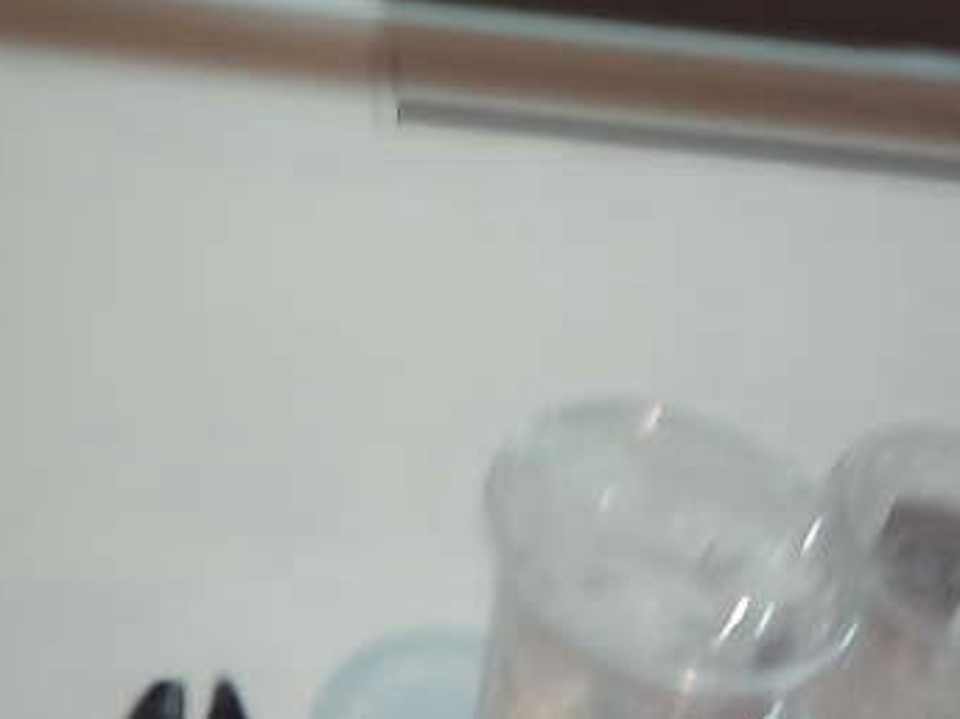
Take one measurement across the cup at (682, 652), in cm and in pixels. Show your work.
True size: about 8.0 cm
Edges: (489, 640), (821, 662)
Size in the image = sqrt((821 - 489)^2 + (662 - 640)^2) = 333 px
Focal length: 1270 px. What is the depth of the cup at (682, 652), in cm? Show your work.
Distance from the camera = focal length * true size / size in the image = 1270 * 8.0 / 333 = 30.5 cm
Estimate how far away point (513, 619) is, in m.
0.316
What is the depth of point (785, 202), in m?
0.718
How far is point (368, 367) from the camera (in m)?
0.557
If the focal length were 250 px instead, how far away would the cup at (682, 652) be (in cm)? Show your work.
Distance from the camera = focal length * true size / size in the image = 250 * 8.0 / 333 = 6.0 cm
